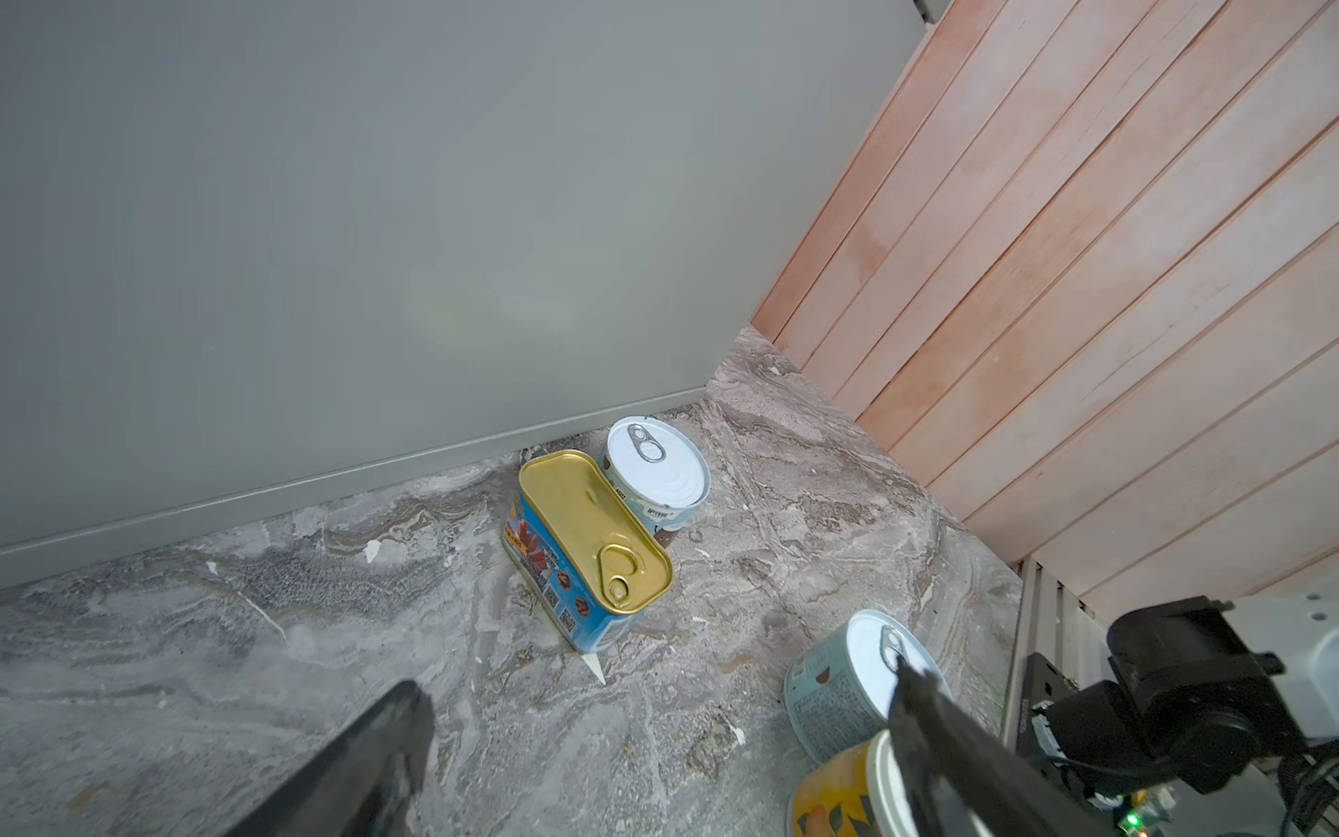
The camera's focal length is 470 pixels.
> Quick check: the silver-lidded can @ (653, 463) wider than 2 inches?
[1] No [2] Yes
[2] Yes
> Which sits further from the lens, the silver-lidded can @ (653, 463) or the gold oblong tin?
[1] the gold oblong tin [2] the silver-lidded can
[2] the silver-lidded can
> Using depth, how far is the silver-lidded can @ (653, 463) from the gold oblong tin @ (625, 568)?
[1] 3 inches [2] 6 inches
[1] 3 inches
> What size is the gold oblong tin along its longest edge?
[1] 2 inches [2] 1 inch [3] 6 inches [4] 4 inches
[4] 4 inches
